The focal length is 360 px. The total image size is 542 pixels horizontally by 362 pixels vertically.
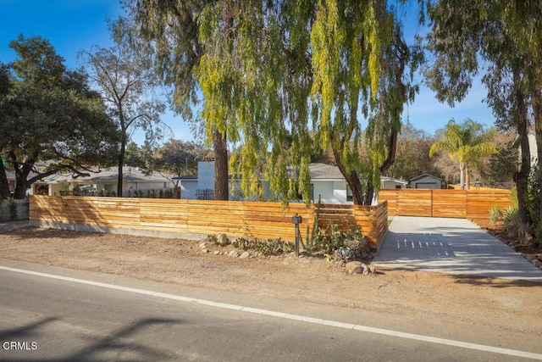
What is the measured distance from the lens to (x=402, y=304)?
5656 mm

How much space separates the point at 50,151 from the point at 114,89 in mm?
5095

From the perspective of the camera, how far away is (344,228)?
9508 mm

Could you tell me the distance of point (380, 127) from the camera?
26.7 feet

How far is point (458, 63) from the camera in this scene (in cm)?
1192

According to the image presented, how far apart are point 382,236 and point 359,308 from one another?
265 inches

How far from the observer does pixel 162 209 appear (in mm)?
11867

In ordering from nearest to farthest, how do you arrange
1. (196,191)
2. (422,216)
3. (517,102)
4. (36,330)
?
(36,330)
(517,102)
(422,216)
(196,191)

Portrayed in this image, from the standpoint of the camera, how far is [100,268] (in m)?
7.89

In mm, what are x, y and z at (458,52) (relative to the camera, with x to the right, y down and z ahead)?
(6017, -4102, 11430)

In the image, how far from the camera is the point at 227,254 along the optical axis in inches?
376

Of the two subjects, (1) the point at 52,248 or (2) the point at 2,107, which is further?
(2) the point at 2,107

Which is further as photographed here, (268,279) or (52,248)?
(52,248)

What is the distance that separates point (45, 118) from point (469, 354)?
18.1 m

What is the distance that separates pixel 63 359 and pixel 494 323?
5350 mm

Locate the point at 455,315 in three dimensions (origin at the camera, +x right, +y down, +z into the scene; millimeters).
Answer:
(2680, 1959, 5184)

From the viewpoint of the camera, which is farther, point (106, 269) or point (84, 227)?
point (84, 227)

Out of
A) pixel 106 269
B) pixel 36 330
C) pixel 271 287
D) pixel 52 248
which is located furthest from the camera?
pixel 52 248

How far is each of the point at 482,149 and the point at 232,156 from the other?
1019 inches

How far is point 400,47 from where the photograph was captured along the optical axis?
367 inches

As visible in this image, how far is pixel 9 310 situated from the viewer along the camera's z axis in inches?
200

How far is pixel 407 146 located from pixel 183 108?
105ft

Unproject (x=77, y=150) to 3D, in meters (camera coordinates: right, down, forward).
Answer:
(-10.52, -1.66, 19.38)
